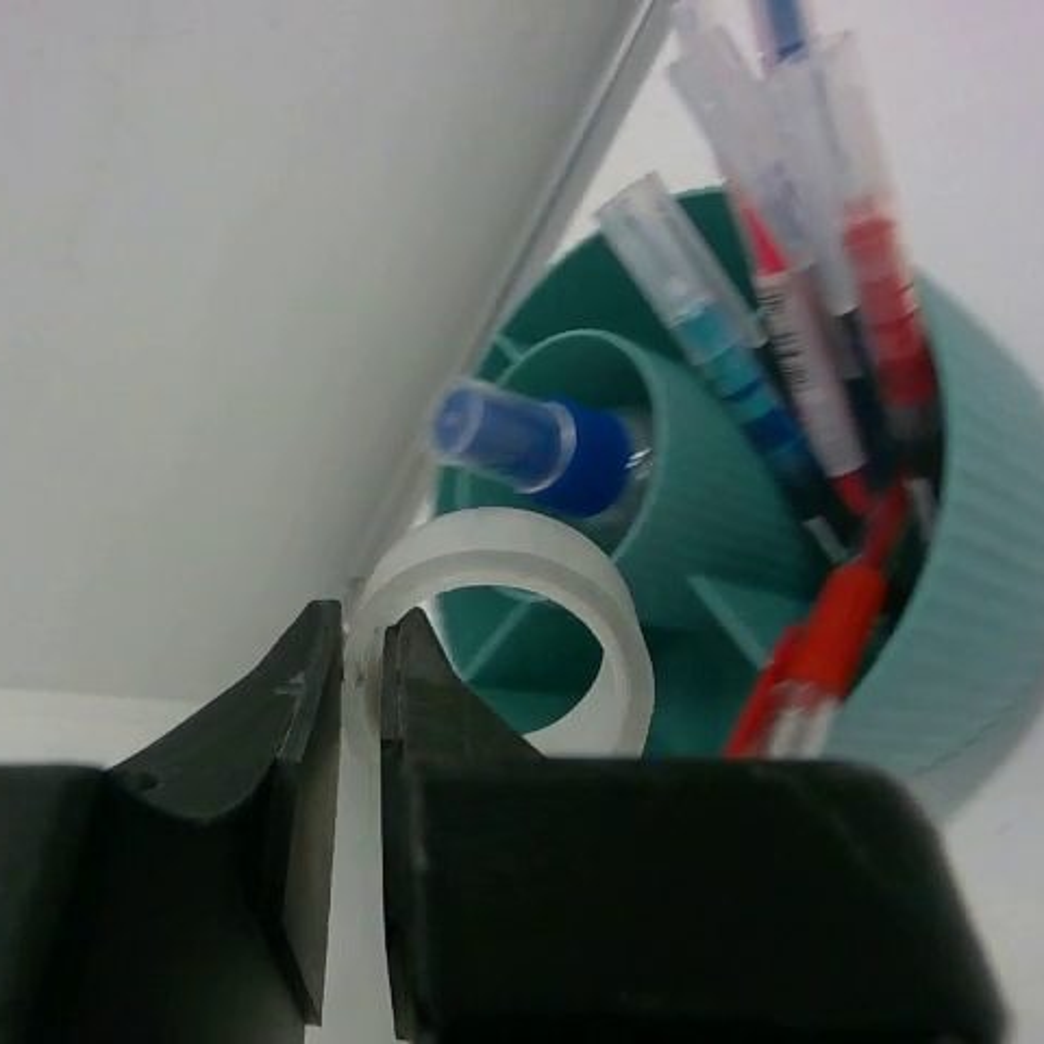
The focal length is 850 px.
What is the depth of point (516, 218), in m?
0.45
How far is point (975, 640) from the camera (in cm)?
16.5
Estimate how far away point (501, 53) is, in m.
0.40
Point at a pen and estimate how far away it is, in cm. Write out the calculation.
Position in the image: (649, 233)
Edge pixels: (621, 191), (852, 534)
Span in the image = sqrt((852 - 621)**2 + (534 - 191)**2) = 414 px
Actual span ~ 9.1 cm
Distance from the camera = focal length * actual span / span in the image = 850 * 9.1 / 414 = 18.7 cm
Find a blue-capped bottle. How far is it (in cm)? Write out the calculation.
Position in the image: (577, 457)
Edge pixels: (451, 387), (644, 491)
Span in the image = sqrt((644 - 451)**2 + (491 - 387)**2) = 219 px
Actual span ~ 4.6 cm
Distance from the camera = focal length * actual span / span in the image = 850 * 4.6 / 219 = 17.9 cm
